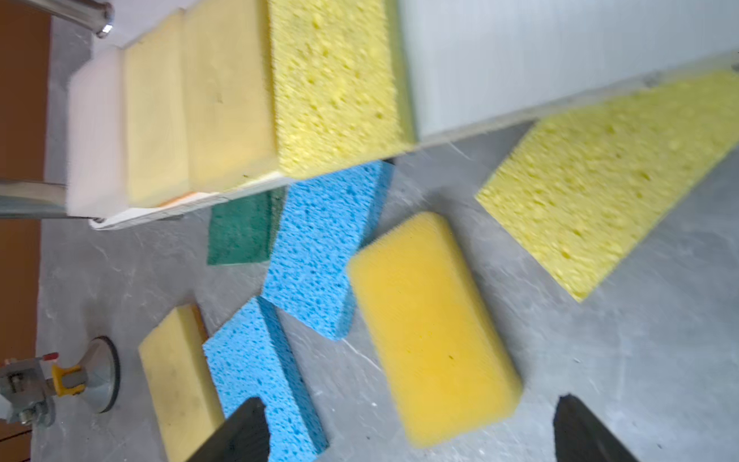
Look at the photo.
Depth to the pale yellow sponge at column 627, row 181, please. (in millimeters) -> Roughly 172mm from the viewpoint.
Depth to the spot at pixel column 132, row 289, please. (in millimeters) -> Roughly 445mm from the viewpoint.
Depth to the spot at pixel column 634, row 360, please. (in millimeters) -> Roughly 185mm from the viewpoint.
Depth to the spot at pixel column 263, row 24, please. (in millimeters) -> Roughly 219mm from the viewpoint.
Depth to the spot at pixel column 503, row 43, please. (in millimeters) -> Roughly 158mm from the viewpoint.
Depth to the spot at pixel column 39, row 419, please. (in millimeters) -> Roughly 407mm from the viewpoint.
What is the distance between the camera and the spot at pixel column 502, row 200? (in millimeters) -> Close to 206mm.
